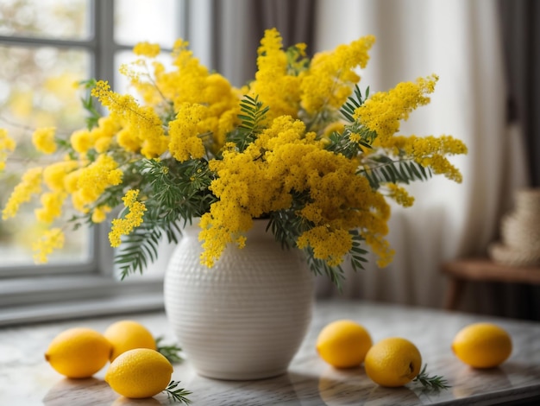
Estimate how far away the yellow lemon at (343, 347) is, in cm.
108.0
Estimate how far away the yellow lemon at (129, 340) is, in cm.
106.3
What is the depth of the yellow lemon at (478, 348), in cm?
108.5
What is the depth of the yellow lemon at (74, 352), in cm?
99.8
